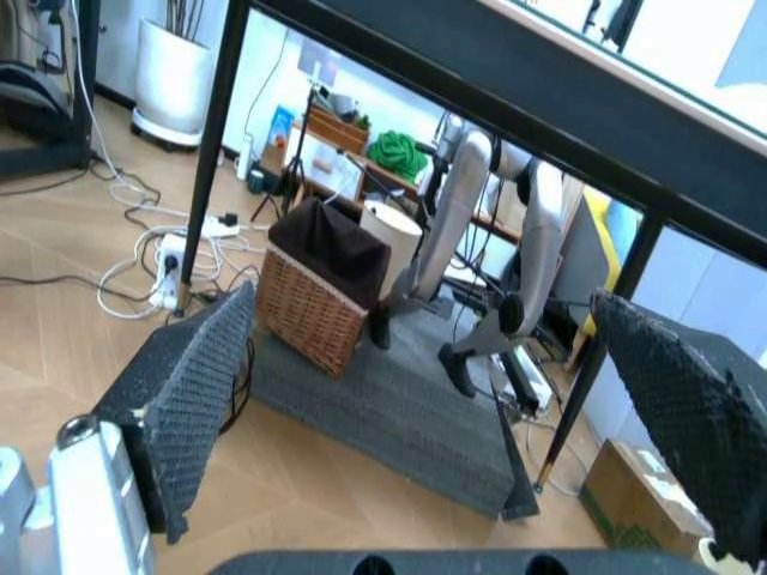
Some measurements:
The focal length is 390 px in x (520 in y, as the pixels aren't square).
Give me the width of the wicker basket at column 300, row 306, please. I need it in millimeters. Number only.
183
